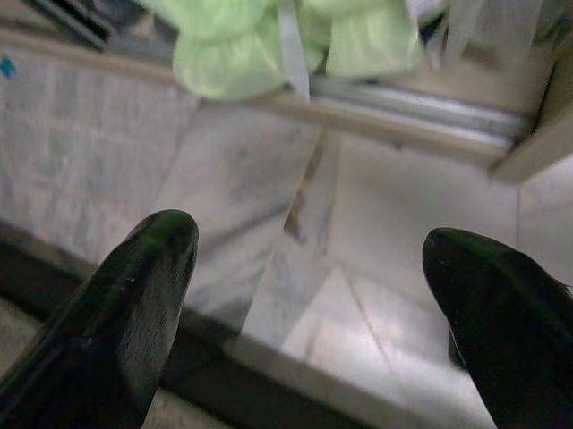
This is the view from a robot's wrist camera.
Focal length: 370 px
As for pixel (378, 312) and pixel (90, 161), the farther away is pixel (90, 161).
The vector from pixel (291, 155) to pixel (39, 197) has a length of 612 mm.
Pixel (39, 197) lies at roughly 850 mm from the camera.
